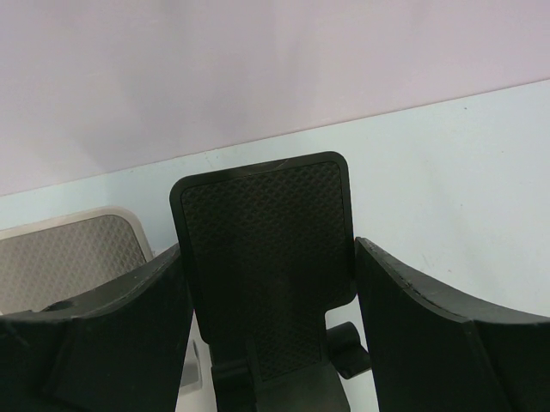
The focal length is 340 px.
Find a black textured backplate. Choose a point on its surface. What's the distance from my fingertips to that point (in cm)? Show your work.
Where the fingertips would meet: at (276, 246), depth ≈ 14.9 cm
Black textured backplate: at (266, 232), depth ≈ 12.8 cm
Forward = object depth − fingertip depth = 12.8 − 14.9 = -2.1 cm
Right of the fingertips ≈ -0.3 cm
Down from the fingertips ≈ -0.8 cm
Distance = √(forward² + right² + down²) = √((-2.1)² + (-0.3)² + (-0.8)²) = 2.3 cm
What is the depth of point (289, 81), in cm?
24.5
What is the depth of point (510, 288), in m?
0.235
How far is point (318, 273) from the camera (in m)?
0.139
